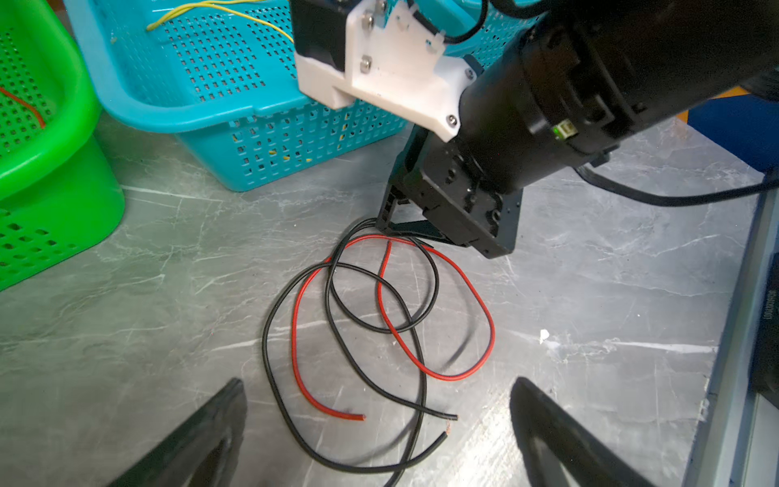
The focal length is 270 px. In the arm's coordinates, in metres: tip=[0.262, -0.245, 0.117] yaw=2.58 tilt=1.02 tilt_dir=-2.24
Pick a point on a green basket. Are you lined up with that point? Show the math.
Green basket: at (61, 191)
Spot straight below the gripper: (355, 402)
Gap right in the picture ≈ -0.171 m
Gap up in the picture ≈ 0.093 m
Picture right, in the arm's axes = (cos(yaw), sin(yaw)) = (cos(2.58), sin(2.58)) = (-0.846, 0.533)
Picture up, in the arm's axes = (-sin(yaw), cos(yaw)) = (-0.533, -0.846)
Move = gap right × picture right + gap up × picture up = -0.171 × (-0.846, 0.533) + 0.093 × (-0.533, -0.846) = (0.095, -0.170) m
Target = tip + move = (0.262, -0.245) + (0.095, -0.170) = (0.357, -0.415) m
Distance to move = √(0.095² + (-0.170)²) = 0.195 m
Lined up (within 0.02 m)? 0.195 ≥ 0.02, so no
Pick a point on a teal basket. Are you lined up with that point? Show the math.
Teal basket: at (201, 80)
Spot straight below the gripper: (355, 402)
Gap right in the picture ≈ -0.179 m
Gap up in the picture ≈ 0.285 m
Picture right, in the arm's axes = (cos(yaw), sin(yaw)) = (cos(2.58), sin(2.58)) = (-0.846, 0.533)
Picture up, in the arm's axes = (-sin(yaw), cos(yaw)) = (-0.533, -0.846)
Move = gap right × picture right + gap up × picture up = -0.179 × (-0.846, 0.533) + 0.285 × (-0.533, -0.846) = (0.000, -0.337) m
Target = tip + move = (0.262, -0.245) + (0.000, -0.337) = (0.262, -0.582) m
Distance to move = √(0.000² + (-0.337)²) = 0.337 m
Lined up (within 0.02 m)? 0.337 ≥ 0.02, so no
